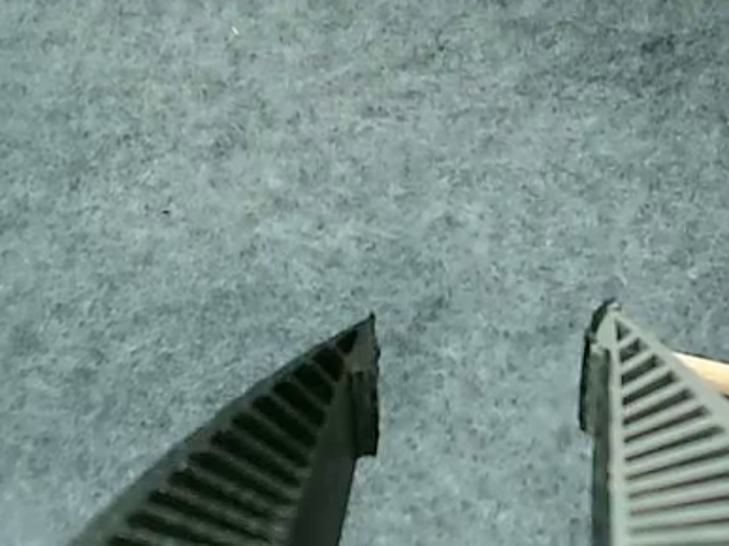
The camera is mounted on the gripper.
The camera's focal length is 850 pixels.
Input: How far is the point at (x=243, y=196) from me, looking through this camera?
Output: 18.4 cm.
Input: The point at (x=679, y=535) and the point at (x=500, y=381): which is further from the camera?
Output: The point at (x=500, y=381).
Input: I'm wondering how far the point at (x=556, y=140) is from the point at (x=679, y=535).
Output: 10.5 cm.
